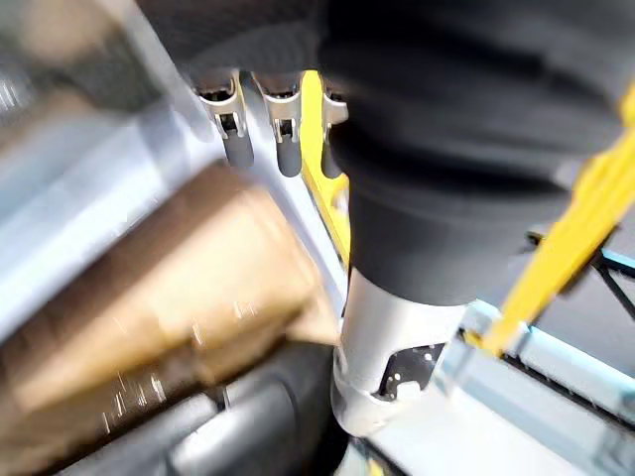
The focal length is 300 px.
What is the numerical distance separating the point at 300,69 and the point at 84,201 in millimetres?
153

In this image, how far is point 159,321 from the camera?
0.16 m

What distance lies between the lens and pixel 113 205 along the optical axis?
0.16 metres

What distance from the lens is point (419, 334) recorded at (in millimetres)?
69

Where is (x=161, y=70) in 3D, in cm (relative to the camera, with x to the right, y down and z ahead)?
(-9.5, -10.0, 17.3)

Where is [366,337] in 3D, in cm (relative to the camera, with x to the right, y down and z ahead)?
(1.0, 2.3, 7.5)

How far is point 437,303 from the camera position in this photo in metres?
0.07

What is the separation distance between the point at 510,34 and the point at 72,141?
7.90 inches

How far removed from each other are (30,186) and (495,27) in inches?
8.15

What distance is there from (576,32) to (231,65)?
6.7 centimetres

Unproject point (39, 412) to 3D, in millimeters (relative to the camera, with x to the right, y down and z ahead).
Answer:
(-133, 78, 137)

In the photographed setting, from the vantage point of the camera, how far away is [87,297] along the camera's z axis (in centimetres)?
15.3

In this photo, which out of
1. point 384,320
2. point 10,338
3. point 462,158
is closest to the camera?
point 462,158

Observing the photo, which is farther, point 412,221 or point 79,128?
point 79,128

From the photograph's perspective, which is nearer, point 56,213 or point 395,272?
point 395,272

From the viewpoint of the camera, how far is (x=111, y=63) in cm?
16.5

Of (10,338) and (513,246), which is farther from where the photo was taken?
(10,338)

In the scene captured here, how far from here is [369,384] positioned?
0.260ft

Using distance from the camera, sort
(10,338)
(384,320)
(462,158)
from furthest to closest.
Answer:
(10,338), (384,320), (462,158)

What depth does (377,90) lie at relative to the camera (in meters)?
0.05

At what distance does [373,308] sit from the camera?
2.79 inches

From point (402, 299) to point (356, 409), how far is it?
0.04 m
